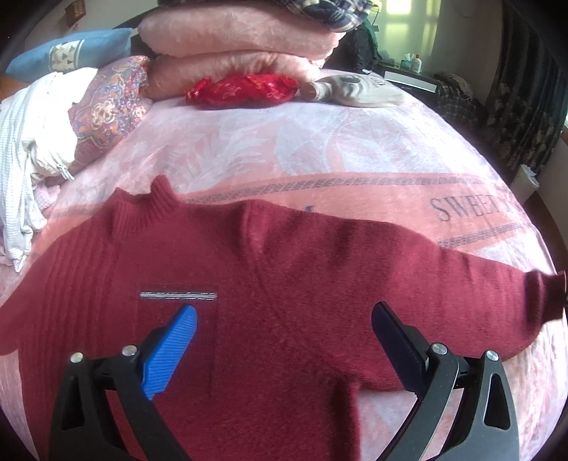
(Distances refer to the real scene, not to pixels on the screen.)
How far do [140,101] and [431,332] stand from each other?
2.823 ft

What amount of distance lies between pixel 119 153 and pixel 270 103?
0.371 m

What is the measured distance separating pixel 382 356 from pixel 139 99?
33.76 inches

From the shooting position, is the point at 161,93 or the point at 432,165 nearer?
the point at 432,165

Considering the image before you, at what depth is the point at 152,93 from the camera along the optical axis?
0.517m

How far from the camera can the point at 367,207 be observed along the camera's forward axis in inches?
9.52

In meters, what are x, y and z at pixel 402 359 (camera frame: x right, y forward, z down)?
(0.050, 0.073, 0.050)

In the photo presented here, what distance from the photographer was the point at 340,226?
21.5 centimetres

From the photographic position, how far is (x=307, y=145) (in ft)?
1.038

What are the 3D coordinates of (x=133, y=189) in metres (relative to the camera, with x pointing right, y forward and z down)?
(-0.246, 0.289, -0.085)

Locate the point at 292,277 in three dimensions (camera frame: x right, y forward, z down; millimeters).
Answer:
(8, 187, 31)

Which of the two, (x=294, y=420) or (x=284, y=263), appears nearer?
(x=294, y=420)

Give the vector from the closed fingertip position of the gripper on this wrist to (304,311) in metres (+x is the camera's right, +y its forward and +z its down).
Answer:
(0.017, 0.040, 0.022)

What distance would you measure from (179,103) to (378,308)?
708 millimetres

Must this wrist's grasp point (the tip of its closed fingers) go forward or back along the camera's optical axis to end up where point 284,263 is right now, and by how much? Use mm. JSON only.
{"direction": "forward", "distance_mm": 64}

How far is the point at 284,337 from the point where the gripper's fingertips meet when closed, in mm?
50

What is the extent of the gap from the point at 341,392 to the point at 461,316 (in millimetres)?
146

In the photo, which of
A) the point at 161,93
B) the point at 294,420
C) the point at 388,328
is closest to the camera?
the point at 388,328

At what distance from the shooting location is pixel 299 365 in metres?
0.146

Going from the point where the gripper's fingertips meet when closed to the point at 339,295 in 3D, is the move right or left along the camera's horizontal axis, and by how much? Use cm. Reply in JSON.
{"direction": "right", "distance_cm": 4.7}

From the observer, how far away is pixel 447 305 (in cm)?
16.6

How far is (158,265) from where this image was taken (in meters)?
0.197

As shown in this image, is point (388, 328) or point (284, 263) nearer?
point (388, 328)

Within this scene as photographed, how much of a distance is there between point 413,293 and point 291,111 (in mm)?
405

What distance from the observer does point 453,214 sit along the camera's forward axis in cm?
23.9

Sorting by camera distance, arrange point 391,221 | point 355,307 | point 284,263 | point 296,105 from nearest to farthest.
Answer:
point 355,307
point 284,263
point 391,221
point 296,105

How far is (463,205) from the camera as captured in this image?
250 mm
